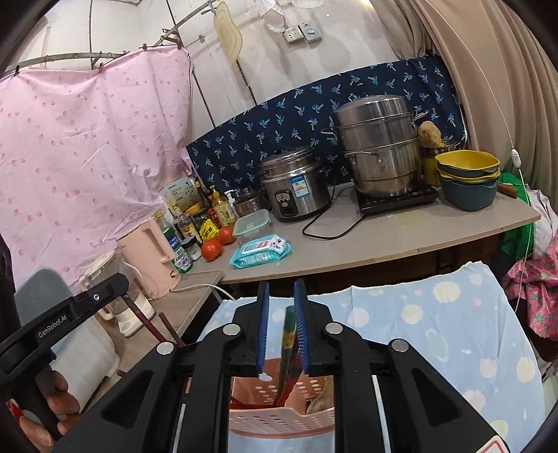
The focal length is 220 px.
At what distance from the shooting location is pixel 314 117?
0.872m

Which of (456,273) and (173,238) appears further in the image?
(173,238)

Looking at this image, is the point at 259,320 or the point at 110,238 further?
the point at 110,238

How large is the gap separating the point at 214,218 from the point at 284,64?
87.6cm

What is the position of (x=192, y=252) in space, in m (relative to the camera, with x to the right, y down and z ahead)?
(-0.367, 0.077, 0.849)

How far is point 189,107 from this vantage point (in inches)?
41.20

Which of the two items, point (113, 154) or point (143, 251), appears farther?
point (113, 154)

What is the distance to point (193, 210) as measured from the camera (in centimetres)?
103.0

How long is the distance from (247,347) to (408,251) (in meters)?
0.500

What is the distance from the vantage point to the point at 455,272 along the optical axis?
1.195 ft

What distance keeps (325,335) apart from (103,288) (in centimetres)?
16.0

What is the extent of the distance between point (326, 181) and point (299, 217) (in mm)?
354

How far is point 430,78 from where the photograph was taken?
0.577 m

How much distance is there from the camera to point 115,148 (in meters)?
0.681

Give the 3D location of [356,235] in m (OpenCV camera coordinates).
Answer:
(0.220, 0.003, 0.600)

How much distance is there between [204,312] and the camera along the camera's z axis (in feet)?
1.898

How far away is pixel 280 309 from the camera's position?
472 millimetres

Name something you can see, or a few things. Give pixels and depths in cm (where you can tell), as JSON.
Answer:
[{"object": "blue spotted cloth", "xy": [436, 331], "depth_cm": 27.0}, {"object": "green chopstick", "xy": [287, 342]}]
